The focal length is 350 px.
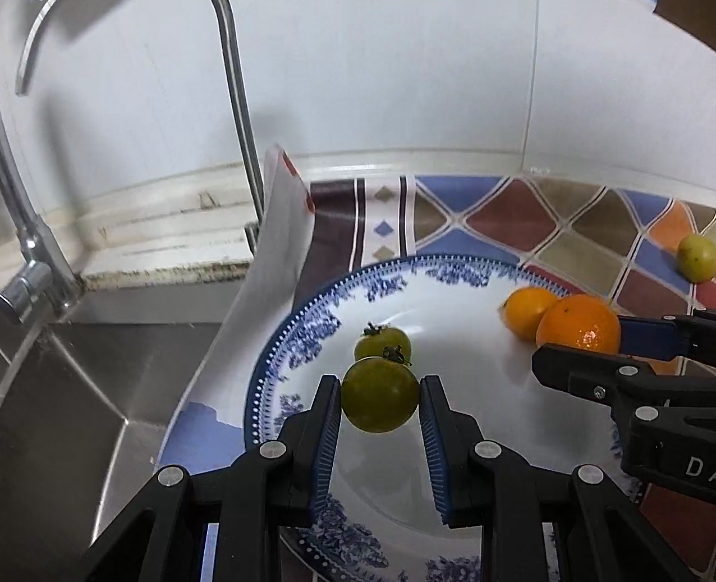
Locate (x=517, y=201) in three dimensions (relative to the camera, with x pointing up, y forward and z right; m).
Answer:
(0.079, 0.273, 0.139)

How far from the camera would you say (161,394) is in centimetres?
20.8

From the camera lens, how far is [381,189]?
0.274m

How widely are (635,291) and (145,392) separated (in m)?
0.386

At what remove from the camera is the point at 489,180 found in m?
0.268

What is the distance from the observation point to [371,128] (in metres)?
0.273

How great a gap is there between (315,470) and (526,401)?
0.129 m

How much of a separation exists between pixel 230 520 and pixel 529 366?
169 mm

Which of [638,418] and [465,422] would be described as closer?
[638,418]

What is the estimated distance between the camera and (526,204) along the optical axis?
275mm

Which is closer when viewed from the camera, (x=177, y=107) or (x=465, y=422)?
(x=465, y=422)

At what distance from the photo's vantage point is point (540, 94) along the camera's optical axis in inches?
9.30

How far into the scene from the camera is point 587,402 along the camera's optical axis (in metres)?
0.148

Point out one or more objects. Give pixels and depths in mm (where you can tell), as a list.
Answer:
- large orange (579, 326): 120 mm
- blue-and-white plate (294, 321): 200 mm
- patterned mat (550, 220): 280 mm
- smaller green tomato (380, 343)
- small orange (527, 309): 177 mm
- faucet (229, 57): 153 mm

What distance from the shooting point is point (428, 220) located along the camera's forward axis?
0.289 metres

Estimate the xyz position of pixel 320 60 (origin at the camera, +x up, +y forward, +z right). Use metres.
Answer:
(0.185, 0.232, -0.033)

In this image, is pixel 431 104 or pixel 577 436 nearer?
pixel 577 436

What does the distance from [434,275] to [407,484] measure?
137mm
